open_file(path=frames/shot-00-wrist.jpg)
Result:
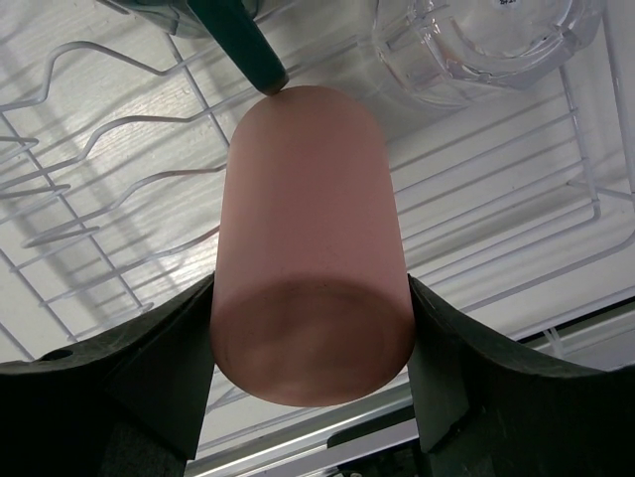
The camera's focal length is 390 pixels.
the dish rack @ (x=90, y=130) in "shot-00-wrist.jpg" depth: 25 cm
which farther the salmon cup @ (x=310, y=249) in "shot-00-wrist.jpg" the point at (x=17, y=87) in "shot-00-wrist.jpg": The point at (x=17, y=87) in "shot-00-wrist.jpg"
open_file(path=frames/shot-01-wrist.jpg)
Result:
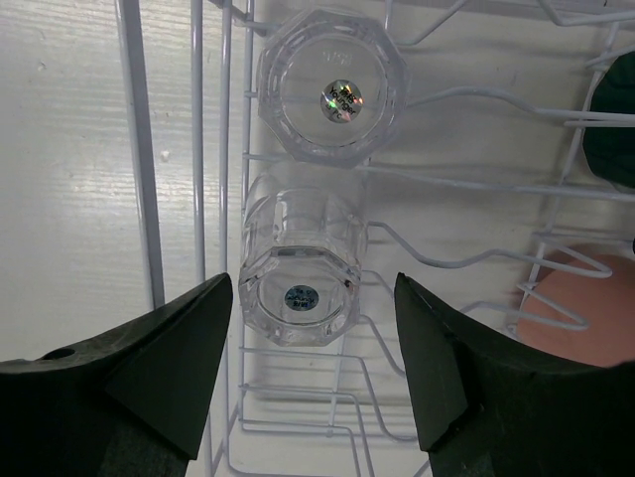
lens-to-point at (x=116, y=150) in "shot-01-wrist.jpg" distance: 21 cm
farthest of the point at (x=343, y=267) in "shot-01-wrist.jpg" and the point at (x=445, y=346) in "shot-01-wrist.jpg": The point at (x=343, y=267) in "shot-01-wrist.jpg"
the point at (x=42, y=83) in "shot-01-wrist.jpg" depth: 20 cm
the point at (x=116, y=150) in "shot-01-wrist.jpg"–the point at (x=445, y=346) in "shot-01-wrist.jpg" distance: 20 cm
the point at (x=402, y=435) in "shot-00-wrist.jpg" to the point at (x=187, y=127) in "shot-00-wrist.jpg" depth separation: 9 cm
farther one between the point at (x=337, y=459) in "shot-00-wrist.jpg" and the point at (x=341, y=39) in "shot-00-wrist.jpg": The point at (x=337, y=459) in "shot-00-wrist.jpg"
